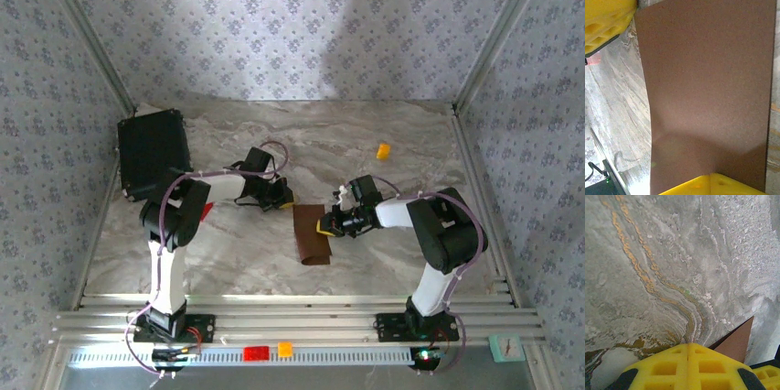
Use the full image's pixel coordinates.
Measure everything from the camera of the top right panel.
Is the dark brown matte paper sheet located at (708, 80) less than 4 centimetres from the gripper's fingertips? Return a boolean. False
